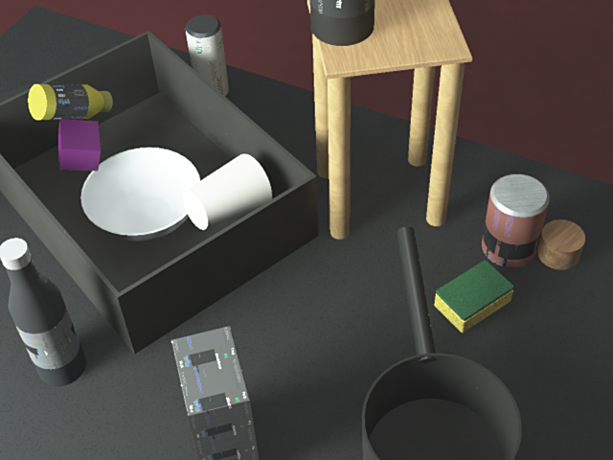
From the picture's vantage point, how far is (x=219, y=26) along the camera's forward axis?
1.40m

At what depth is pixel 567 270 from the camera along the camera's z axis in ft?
4.11

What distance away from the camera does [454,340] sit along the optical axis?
1.19 metres

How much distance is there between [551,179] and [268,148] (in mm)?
415

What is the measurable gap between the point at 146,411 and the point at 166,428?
36mm

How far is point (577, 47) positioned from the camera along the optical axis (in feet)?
9.15

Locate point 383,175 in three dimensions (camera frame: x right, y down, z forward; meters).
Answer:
(0.113, -0.079, 1.375)

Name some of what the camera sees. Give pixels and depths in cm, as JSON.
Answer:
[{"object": "sponge", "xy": [473, 295], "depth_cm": 119.0}, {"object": "can", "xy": [514, 219], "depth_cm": 118.2}]

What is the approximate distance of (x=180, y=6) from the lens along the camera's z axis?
2.98 metres

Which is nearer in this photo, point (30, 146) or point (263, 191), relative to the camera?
point (263, 191)

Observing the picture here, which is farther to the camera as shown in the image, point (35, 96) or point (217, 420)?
point (35, 96)

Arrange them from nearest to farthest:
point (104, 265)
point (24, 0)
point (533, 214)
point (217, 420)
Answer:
1. point (217, 420)
2. point (533, 214)
3. point (104, 265)
4. point (24, 0)

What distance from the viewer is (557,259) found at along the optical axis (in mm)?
1238

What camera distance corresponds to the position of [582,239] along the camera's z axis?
123.8 centimetres

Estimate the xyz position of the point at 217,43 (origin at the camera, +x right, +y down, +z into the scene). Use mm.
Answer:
(-133, -279, 1411)

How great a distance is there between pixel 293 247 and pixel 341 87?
273 mm

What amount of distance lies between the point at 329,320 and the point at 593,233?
389 millimetres

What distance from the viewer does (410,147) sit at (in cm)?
136.7
